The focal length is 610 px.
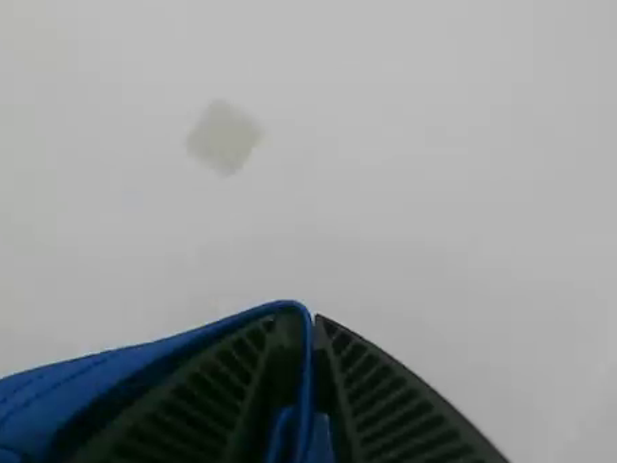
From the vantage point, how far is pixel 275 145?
52.4 centimetres

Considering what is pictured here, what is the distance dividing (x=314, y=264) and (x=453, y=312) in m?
0.148

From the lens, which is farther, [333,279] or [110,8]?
[333,279]

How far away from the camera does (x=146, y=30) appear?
1.604 feet

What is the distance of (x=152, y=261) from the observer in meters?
0.527

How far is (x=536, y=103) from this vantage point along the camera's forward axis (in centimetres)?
55.5

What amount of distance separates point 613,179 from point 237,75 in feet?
1.238

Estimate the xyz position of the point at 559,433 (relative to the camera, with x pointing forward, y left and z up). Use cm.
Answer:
(63.9, -26.6, -21.5)

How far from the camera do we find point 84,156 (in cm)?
50.1

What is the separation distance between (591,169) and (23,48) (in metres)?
0.510

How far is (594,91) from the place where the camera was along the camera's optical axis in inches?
22.11

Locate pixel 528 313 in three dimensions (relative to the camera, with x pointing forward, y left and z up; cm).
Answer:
(60.3, -22.1, -8.2)

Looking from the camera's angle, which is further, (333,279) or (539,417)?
(539,417)

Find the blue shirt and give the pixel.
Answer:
[29,408]

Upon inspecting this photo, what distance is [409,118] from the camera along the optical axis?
53.8 centimetres

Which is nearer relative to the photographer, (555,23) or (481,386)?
(555,23)

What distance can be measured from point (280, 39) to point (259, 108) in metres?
0.060

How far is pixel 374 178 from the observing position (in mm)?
545
